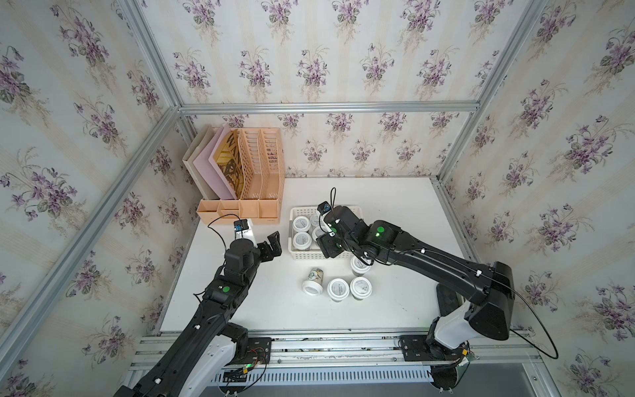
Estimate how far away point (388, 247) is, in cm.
49.5
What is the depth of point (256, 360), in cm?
70.9
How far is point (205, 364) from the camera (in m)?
0.546
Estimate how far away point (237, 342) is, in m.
0.638
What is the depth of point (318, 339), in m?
0.779
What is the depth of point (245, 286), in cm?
58.8
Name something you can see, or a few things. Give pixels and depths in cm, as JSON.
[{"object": "yellow black patterned book", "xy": [233, 176], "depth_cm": 103.3}, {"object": "beige folder", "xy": [204, 188], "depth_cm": 96.3}, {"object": "pink folder", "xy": [213, 177], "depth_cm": 93.6}, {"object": "aluminium rail frame", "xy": [307, 359], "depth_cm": 73.5}]
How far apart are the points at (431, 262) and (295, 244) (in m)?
0.536
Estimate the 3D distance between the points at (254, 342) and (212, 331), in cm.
30.4
